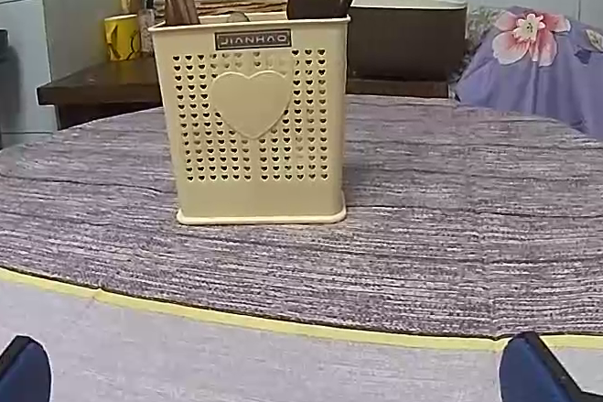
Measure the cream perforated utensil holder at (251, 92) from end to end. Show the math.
Physical size: about 13.1 cm
Opposite edges: (166, 121), (343, 121)
Apparent size = 343 - 166 = 177 px
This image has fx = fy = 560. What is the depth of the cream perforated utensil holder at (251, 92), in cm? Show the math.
Distance from the camera = focal length * physical size / apparent size = 560 * 13.1 / 177 = 41.4 cm
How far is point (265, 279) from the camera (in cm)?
36.3
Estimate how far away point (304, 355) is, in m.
0.288
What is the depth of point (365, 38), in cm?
91.3
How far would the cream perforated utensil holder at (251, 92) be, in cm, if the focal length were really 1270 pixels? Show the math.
Distance from the camera = focal length * physical size / apparent size = 1270 * 13.1 / 177 = 94.0 cm
